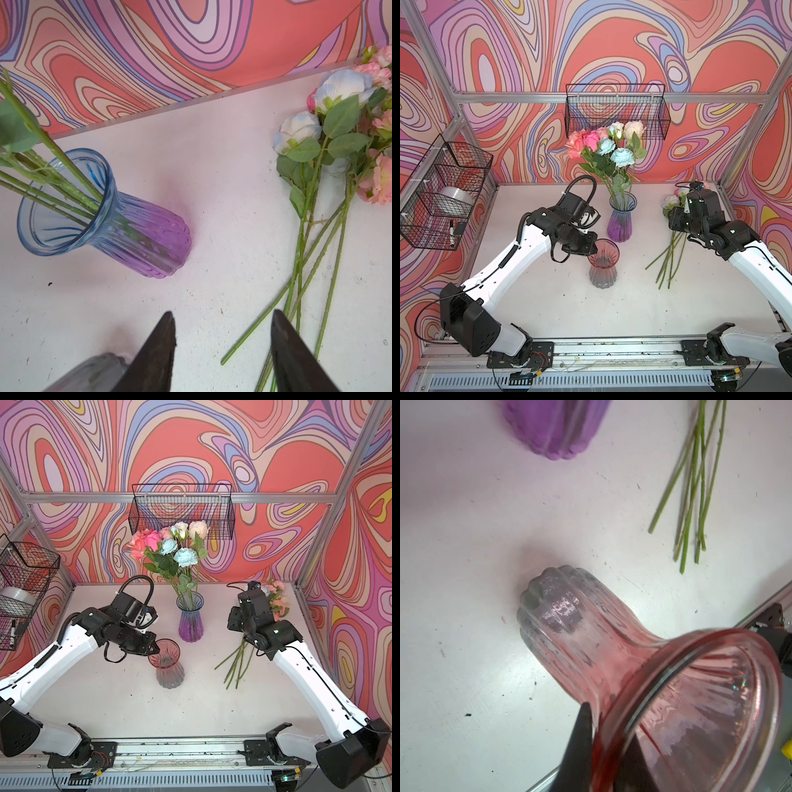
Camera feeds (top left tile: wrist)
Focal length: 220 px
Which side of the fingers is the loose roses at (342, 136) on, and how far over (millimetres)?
Right: 188 mm.
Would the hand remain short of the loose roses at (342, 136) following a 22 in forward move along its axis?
No.
